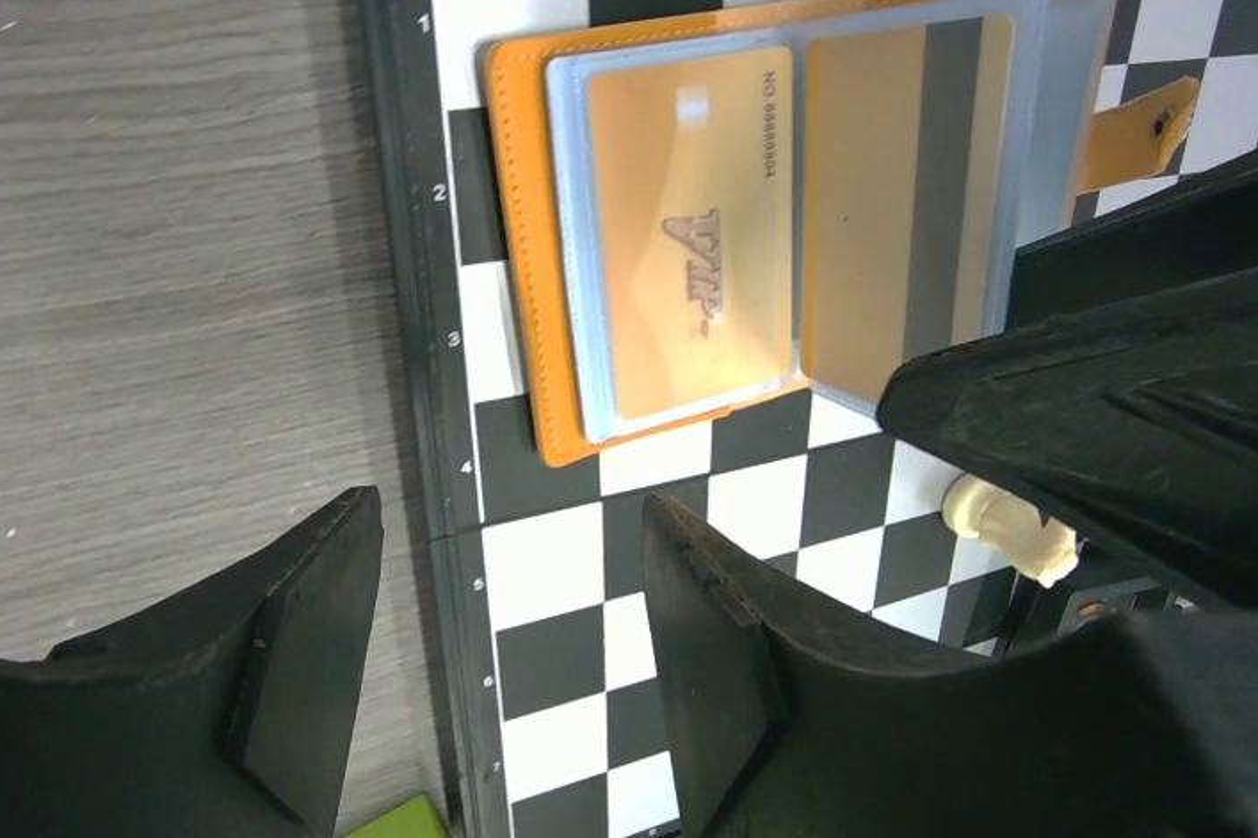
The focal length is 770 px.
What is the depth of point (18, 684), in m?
0.043
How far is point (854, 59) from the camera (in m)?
0.175
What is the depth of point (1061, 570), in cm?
24.0
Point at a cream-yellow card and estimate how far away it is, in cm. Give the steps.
Location: (691, 118)
Edge pixels: (687, 61), (718, 396)
Size in pixels = sqrt((718 - 687)^2 + (396 - 61)^2) = 336 px
Real size: about 8.5 cm
Distance = focal length * real size / size in pixels = 770 * 8.5 / 336 = 19.5 cm
